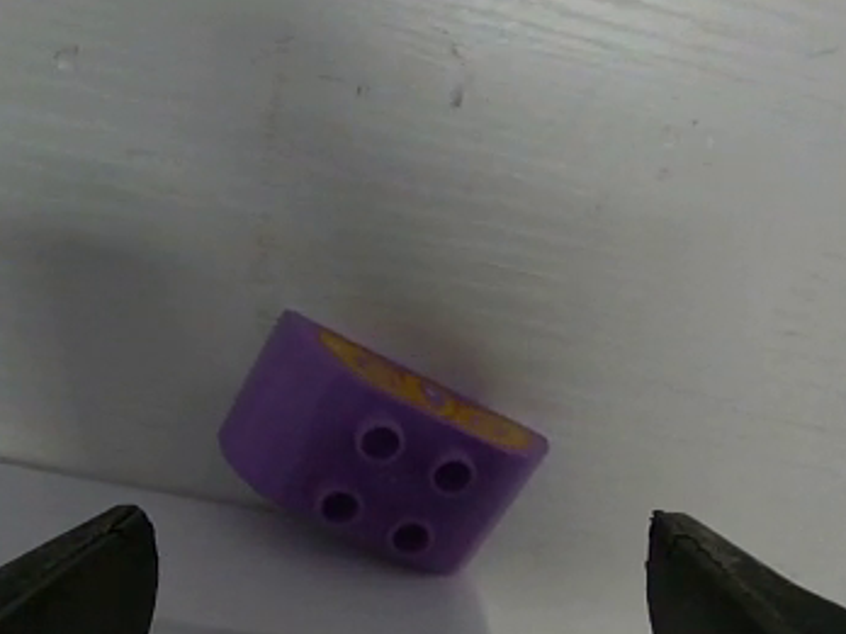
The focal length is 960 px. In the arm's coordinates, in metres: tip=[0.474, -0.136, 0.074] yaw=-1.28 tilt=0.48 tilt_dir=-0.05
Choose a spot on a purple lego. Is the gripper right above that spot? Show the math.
Purple lego: at (339, 433)
Spot straight below the gripper: (374, 437)
Offset right in the image ≈ -0.006 m
Offset up in the image ≈ 0.000 m
Image right, in the arm's axes = (cos(yaw), sin(yaw)) = (cos(-1.28), sin(-1.28)) = (0.287, -0.958)
Image up, in the arm's axes = (-sin(yaw), cos(yaw)) = (0.958, 0.287)
Move = offset right * image right + offset up * image up = -0.006 * (0.287, -0.958) + 0.000 * (0.958, 0.287) = (-0.002, 0.006) m
New position = tip + move = (0.474, -0.136) + (-0.002, 0.006) = (0.472, -0.130) m
Length of the move = sqrt((-0.002)^2 + 0.006^2) = 0.006 m
Lined up (within 0.02 m)? 0.006 < 0.02, so yes
